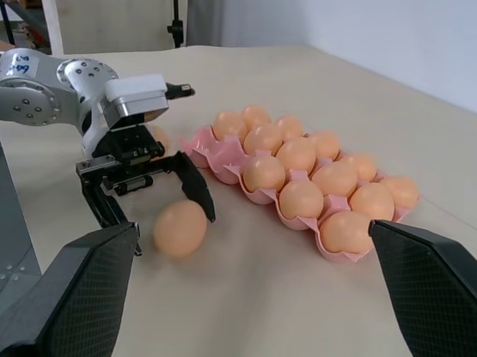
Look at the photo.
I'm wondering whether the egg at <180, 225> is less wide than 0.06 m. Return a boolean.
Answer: True
